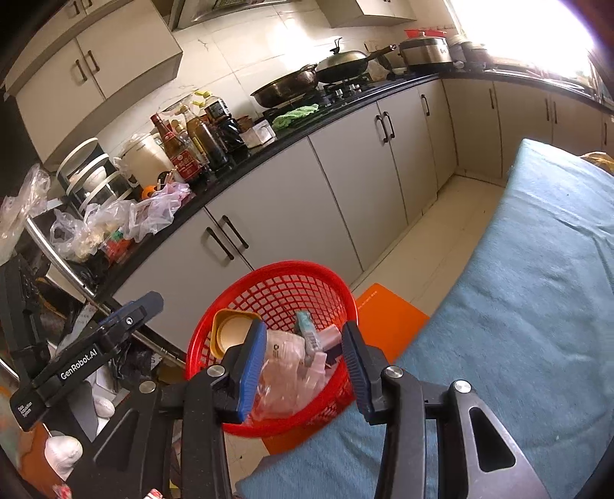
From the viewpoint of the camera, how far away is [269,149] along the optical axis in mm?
626

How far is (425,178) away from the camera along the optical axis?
1.13 m

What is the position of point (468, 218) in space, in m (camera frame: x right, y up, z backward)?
(0.948, 0.265, -1.085)

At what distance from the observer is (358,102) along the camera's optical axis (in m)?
0.72

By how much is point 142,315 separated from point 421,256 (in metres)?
1.18

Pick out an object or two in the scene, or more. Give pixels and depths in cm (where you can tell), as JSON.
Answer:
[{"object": "clear plastic bag", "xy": [288, 368]}, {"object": "teal packet", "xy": [309, 334], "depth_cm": 29.6}, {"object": "orange board", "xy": [388, 314], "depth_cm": 38.5}, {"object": "basket", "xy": [284, 276], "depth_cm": 30.2}, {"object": "yellow tub", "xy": [230, 332], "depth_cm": 28.5}]

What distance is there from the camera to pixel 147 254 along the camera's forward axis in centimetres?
54.4

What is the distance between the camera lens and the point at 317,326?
348 mm

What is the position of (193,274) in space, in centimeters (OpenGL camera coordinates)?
(-32.7, -2.9, -65.2)

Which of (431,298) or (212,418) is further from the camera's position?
(431,298)

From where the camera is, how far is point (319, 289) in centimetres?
28.6

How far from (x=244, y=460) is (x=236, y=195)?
1035 mm

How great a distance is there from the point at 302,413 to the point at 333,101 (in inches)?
39.77

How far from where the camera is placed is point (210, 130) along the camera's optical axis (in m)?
0.60

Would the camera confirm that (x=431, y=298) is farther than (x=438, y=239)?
No

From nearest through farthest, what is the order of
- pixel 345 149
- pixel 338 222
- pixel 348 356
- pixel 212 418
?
pixel 212 418 < pixel 348 356 < pixel 345 149 < pixel 338 222

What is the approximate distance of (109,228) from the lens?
553 millimetres

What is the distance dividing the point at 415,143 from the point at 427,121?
0.635ft
